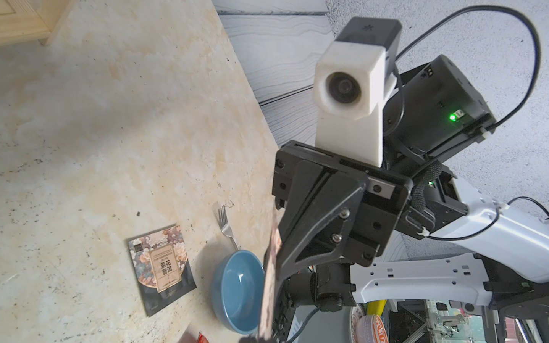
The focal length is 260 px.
Query: Give me the depth of pixel (333, 229). A rough figure will do. Tell me briefly.
Result: It's about 18 cm away.
Query: For my depth test, please say which of pixel (27, 138) and pixel (253, 161) is the farther object. Tell me briefly.
Result: Pixel (253, 161) is further away.
Query: Do you think pixel (450, 224) or pixel (307, 216) is closer to the camera? Tell me briefly.
Result: Pretty sure it's pixel (307, 216).
Query: From the viewpoint of this shot, is pixel (440, 226) under 40 cm away? Write 1 for yes and 0 for no.
Result: 1
Query: need distance pixel (75, 150) to pixel (27, 138)
A rough figure will do. Tell me briefly.
Result: approx 4 cm
